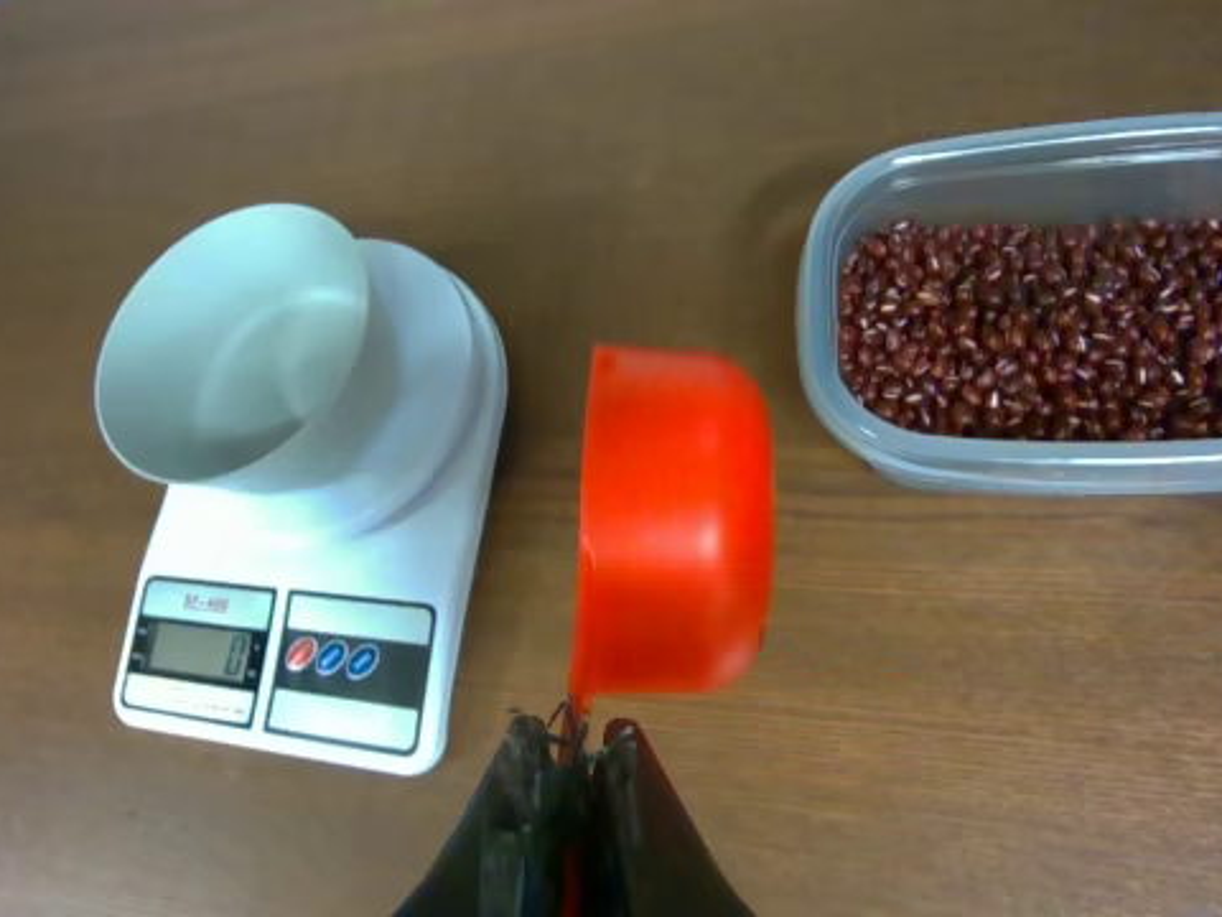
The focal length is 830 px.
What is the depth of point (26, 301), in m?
0.489
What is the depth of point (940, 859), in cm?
26.0
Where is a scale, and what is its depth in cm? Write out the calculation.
Location: (309, 559)
Edges: (238, 743), (331, 219)
Size in the image = sqrt((331 - 238)^2 + (743 - 219)^2) = 532 px
Physical size ≈ 21.0 cm
Distance from the camera = focal length * physical size / size in the image = 830 * 21.0 / 532 = 32.8 cm
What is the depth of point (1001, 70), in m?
0.366
